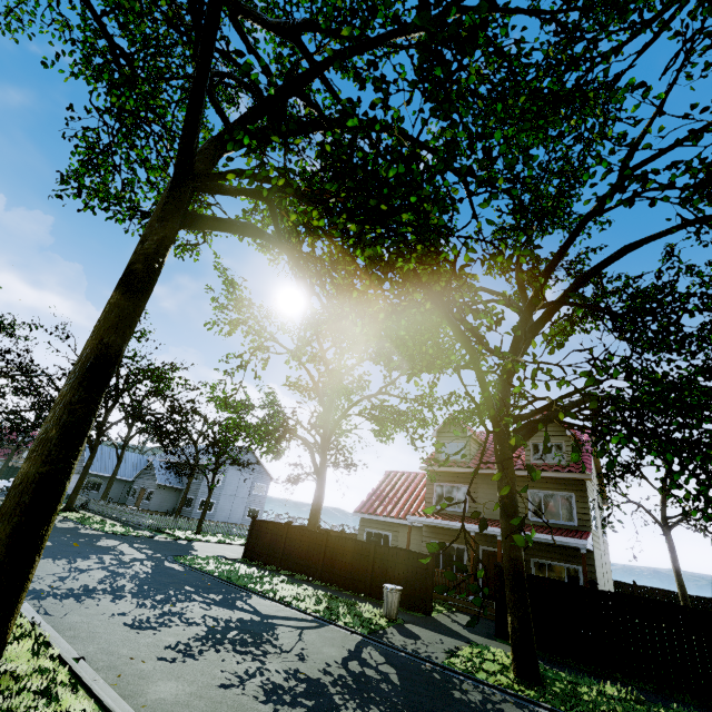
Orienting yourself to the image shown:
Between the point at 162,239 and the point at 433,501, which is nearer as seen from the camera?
the point at 162,239

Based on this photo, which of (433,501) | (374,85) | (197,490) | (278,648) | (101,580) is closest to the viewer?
(374,85)

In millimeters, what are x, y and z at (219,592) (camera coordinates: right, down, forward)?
(-4648, 8062, 12141)

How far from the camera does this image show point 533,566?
53.3 feet

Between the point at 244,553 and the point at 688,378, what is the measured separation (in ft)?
69.6

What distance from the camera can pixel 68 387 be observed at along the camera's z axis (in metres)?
5.95

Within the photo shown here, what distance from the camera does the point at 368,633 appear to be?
1041cm

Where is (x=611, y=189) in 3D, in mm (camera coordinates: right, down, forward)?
(4698, -3060, 6551)

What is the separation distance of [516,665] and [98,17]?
855 inches

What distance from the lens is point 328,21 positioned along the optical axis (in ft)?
16.8

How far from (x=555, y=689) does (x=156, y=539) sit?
75.3ft

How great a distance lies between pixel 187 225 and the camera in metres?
8.02

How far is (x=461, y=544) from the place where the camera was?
18.4m

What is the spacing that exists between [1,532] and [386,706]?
6721 millimetres

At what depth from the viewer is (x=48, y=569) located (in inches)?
444

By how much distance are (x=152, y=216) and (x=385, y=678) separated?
10.9 metres

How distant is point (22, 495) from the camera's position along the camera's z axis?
5.17m

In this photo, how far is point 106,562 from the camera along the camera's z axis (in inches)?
536

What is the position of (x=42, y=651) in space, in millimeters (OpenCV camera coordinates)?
(-5378, 5072, 6113)

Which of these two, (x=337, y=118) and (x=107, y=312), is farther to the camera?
(x=337, y=118)

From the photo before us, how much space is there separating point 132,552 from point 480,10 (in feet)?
70.8

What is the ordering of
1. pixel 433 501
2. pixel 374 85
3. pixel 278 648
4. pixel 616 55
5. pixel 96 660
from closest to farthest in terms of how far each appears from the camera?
pixel 374 85
pixel 96 660
pixel 278 648
pixel 616 55
pixel 433 501

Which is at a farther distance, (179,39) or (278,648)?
(179,39)
